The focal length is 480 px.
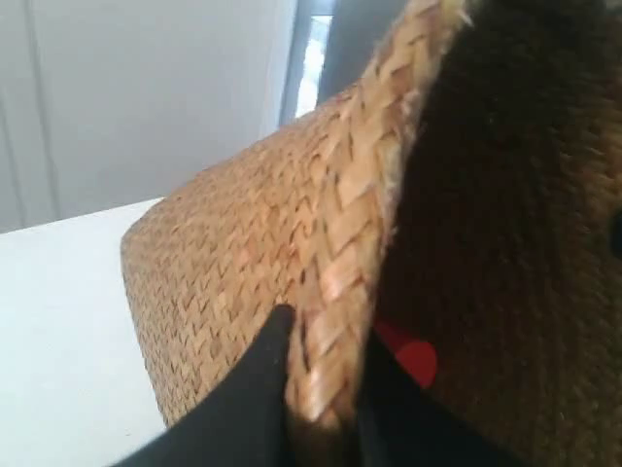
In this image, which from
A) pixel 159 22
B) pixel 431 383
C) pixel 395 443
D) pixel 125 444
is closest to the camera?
pixel 395 443

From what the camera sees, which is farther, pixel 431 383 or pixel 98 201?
pixel 98 201

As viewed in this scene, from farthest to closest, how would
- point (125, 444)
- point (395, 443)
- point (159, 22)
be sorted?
1. point (159, 22)
2. point (125, 444)
3. point (395, 443)

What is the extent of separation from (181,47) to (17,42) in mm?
197

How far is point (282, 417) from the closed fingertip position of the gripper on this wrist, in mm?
46

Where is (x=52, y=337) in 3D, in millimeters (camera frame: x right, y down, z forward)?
(-255, 124, 481)

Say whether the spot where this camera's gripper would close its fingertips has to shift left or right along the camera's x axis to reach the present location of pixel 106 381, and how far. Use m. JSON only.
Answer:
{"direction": "left", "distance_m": 0.191}

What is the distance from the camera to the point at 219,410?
0.239 feet

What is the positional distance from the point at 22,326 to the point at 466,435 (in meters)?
0.53

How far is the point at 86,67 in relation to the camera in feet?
1.91

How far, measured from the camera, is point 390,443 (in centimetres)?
6.4

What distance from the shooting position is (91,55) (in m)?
0.58

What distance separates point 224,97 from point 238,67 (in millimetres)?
51

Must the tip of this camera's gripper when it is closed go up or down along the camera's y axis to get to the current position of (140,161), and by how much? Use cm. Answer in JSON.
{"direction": "up", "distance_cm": 10.6}

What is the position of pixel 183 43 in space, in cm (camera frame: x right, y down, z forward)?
(-17.0, -22.8, 65.1)

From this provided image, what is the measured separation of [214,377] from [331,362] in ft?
0.23

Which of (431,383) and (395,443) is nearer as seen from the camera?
(395,443)

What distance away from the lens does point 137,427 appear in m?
0.42

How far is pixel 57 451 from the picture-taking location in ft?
1.28

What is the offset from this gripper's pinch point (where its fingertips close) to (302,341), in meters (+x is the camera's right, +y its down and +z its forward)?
(-0.003, -0.010, -0.039)

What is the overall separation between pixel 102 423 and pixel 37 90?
1.231 ft

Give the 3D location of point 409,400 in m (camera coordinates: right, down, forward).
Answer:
(0.016, 0.030, 0.076)

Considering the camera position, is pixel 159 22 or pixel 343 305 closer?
pixel 343 305

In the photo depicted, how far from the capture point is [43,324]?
19.35 inches

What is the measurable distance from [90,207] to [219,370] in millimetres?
612

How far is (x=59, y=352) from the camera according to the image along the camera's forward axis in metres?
0.47

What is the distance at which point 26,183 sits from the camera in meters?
0.60
